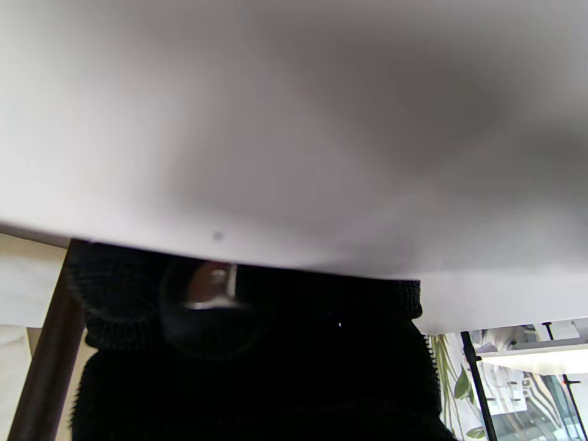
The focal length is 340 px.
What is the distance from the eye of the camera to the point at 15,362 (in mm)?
236

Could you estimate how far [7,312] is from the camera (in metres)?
0.25

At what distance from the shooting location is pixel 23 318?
254mm

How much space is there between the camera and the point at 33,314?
0.858 feet

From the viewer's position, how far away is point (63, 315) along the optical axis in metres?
0.12

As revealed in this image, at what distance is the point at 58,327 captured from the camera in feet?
0.37
